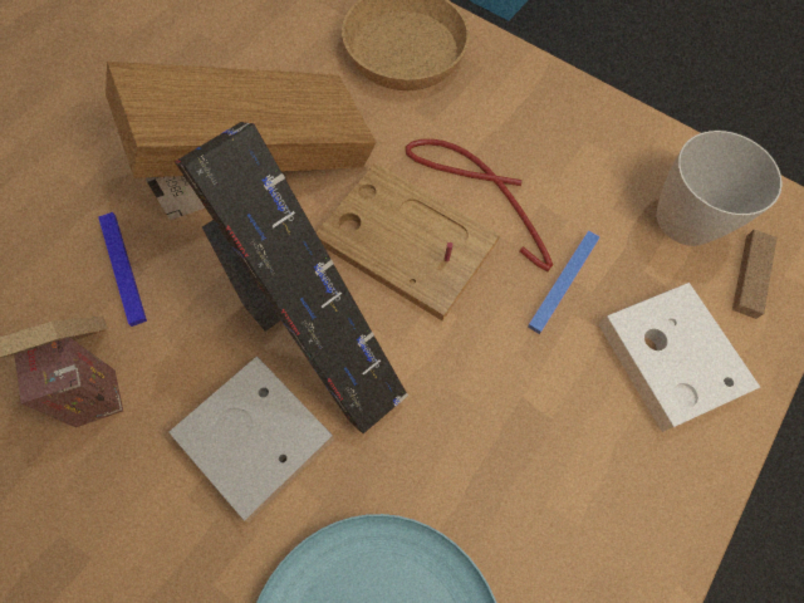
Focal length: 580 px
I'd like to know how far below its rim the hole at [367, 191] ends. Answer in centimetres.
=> 0.6
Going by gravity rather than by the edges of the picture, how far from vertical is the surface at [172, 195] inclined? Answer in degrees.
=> 0
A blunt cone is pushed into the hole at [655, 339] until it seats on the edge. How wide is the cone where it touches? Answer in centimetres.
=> 2.2
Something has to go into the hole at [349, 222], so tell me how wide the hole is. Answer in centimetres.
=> 2.3
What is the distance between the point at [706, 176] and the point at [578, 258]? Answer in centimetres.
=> 16.6
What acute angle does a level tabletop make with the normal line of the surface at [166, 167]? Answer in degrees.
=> 0
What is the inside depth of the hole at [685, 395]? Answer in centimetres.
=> 0.5
